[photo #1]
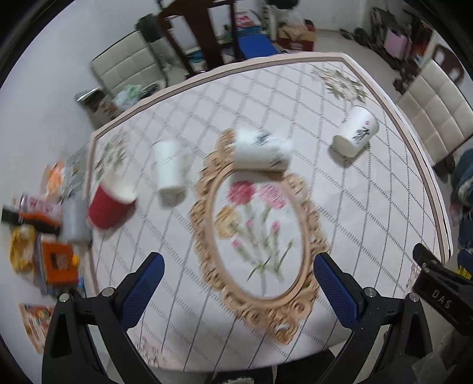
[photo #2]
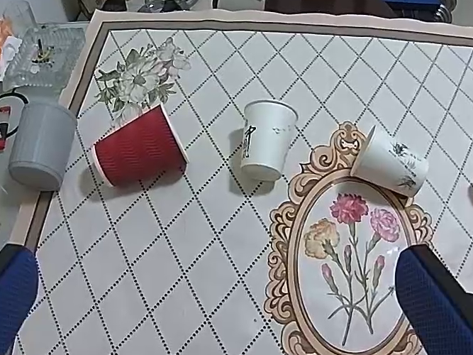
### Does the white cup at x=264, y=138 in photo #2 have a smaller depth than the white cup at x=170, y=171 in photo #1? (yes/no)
No.

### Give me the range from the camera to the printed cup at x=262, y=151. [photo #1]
27.0 cm.

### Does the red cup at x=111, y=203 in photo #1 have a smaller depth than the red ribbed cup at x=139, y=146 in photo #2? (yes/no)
Yes.

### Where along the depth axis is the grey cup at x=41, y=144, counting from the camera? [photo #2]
55.0 cm.

